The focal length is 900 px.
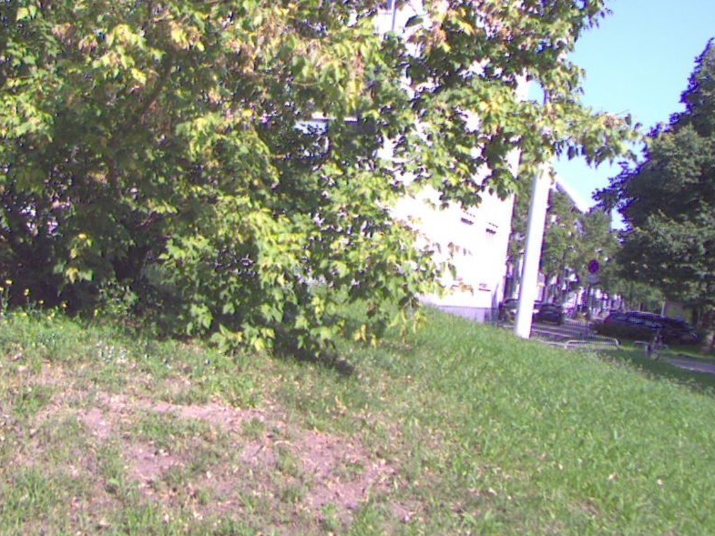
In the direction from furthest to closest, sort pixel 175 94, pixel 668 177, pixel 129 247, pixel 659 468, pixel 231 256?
pixel 668 177
pixel 129 247
pixel 231 256
pixel 659 468
pixel 175 94

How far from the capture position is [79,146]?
5909 mm

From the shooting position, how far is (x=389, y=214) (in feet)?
22.1

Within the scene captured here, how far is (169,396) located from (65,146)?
1662mm

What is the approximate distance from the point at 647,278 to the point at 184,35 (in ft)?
111

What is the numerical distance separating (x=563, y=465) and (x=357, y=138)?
3.29 metres

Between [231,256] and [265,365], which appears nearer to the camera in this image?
[265,365]

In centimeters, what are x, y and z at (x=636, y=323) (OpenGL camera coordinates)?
(1394, -273, -4977)

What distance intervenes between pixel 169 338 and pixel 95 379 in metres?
1.43

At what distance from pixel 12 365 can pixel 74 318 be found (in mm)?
1629

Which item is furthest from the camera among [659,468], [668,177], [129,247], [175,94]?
[668,177]

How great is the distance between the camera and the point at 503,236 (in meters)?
24.6

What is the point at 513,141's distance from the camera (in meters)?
7.81

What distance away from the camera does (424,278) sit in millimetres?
6088

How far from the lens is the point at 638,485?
5.51m

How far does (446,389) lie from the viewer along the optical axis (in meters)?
7.00

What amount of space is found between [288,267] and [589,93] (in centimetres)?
311

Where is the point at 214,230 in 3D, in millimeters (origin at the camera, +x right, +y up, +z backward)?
(-981, 248, -6056)

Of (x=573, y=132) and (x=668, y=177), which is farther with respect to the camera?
(x=668, y=177)

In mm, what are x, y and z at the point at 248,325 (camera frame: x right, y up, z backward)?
(-935, -470, -7589)

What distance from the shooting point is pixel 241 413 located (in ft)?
17.1

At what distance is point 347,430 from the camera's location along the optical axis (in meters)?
5.28

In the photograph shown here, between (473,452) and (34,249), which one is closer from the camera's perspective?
(473,452)
